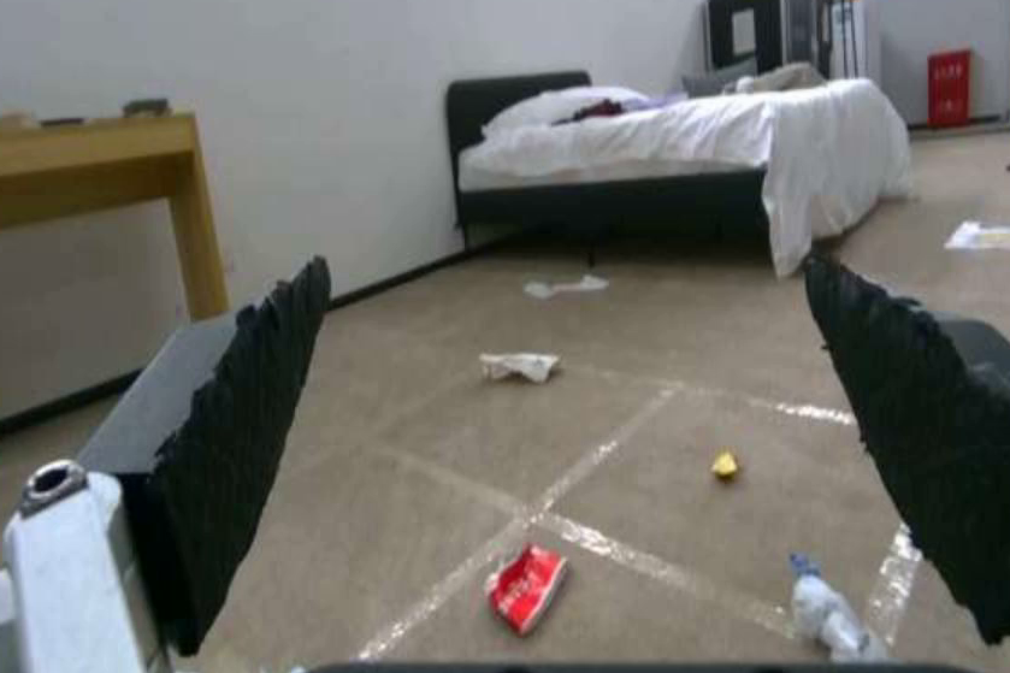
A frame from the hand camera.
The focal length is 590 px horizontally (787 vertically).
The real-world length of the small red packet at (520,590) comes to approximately 13.7 cm.
